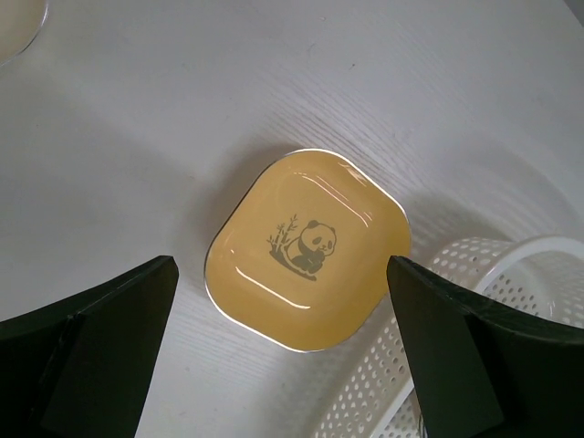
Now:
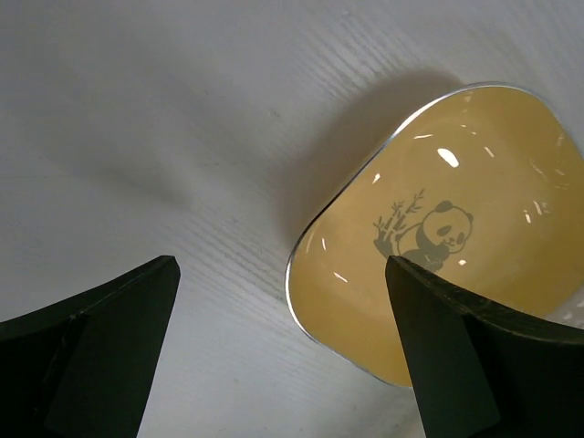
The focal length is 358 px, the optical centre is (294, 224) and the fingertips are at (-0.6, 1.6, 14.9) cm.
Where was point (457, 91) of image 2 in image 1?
[295, 151]
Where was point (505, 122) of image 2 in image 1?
[331, 168]
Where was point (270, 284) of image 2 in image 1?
[192, 283]
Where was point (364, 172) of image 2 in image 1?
[246, 200]
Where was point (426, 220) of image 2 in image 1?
[303, 234]
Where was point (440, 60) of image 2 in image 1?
[291, 135]
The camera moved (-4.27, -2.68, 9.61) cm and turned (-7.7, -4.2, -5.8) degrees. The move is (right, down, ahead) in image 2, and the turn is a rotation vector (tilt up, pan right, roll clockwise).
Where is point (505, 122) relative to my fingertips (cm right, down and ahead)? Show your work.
Same point in image 1: (331, 168)
Lens distortion: small
With the camera's turn undone = (331, 168) rotated by (7.7, 4.2, 5.8) degrees = (368, 122)
Parallax in x = 368 − 505 = -137 px
Pixels from centre = 368 − 294 = 74 px
Depth = (focal length × move right − pixels from centre × move ahead) ÷ parallax = (358 × (-4.27) − 74 × 9.61) ÷ (-137) = (-1528.66 − 711.14) ÷ (-137) = -2239.8 ÷ (-137) = 16.3 cm
Right of the camera = (x − centre x) × depth ÷ focal length = (505 − 294) × 16.3 ÷ 358 = 9.6 cm
Down from the camera = (y − centre y) × depth ÷ focal length = (122 − 224) × 16.3 ÷ 358 = -4.6 cm
Offset = (right, down, depth) − fingertips = (9.6, -4.6, 16.3) − (-0.6, 1.6, 14.9) = (10.2, -6.2, 1.4) cm
Between the fingers? no
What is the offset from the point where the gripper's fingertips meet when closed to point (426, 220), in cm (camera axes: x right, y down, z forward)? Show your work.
Same point in image 1: (303, 234)
Lens distortion: small
With the camera's turn undone = (303, 234) rotated by (7.7, 4.2, 5.8) degrees = (331, 188)
Parallax in x = 331 − 426 = -95 px
Pixels from centre = 331 − 294 = 37 px
Depth = (focal length × move right − pixels from centre × move ahead) ÷ parallax = (358 × (-4.27) − 37 × 9.61) ÷ (-95) = (-1528.66 − 355.57) ÷ (-95) = -1884.23 ÷ (-95) = 19.8 cm
Right of the camera = (x − centre x) × depth ÷ focal length = (426 − 294) × 19.8 ÷ 358 = 7.3 cm
Down from the camera = (y − centre y) × depth ÷ focal length = (220 − 224) × 19.8 ÷ 358 = -0.2 cm
Offset = (right, down, depth) − fingertips = (7.3, -0.2, 19.8) − (-0.6, 1.6, 14.9) = (7.9, -1.8, 4.9) cm
Between the fingers? no
